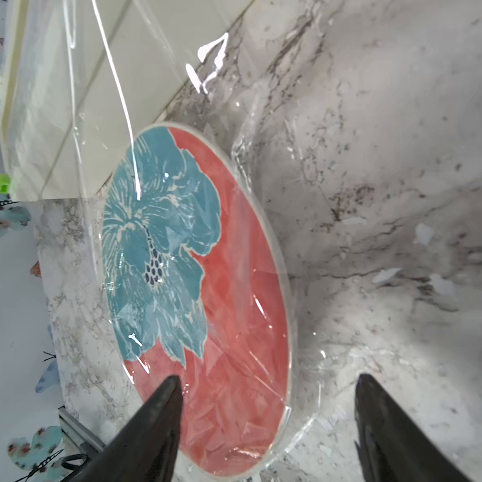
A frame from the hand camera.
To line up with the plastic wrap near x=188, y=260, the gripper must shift left.
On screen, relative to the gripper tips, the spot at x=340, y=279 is higher.
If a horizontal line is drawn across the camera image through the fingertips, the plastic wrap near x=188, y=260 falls above it.
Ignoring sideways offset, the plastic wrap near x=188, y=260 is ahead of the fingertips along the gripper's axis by 0.082 m.
